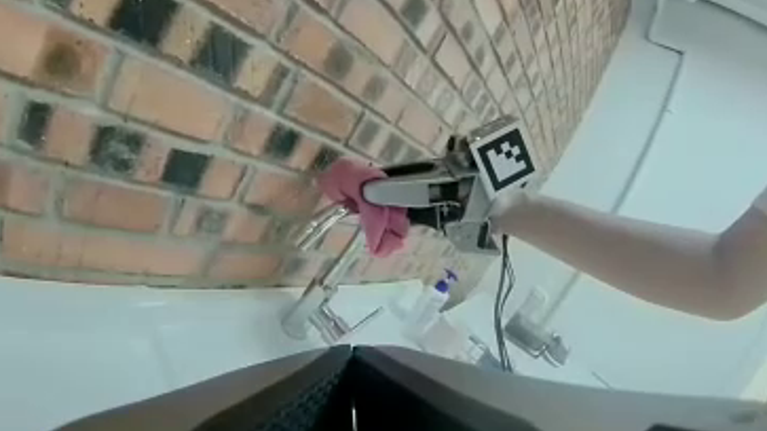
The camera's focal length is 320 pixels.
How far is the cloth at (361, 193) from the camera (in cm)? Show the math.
Actual size: about 13.1 cm
Opposite edges: (336, 161), (402, 246)
Size in the image = sqrt((402 - 336)^2 + (246 - 161)^2) = 108 px
Distance from the camera = focal length * actual size / size in the image = 320 * 13.1 / 108 = 38.8 cm
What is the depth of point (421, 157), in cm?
59.6
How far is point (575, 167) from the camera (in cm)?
144.5
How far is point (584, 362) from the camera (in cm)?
122.8
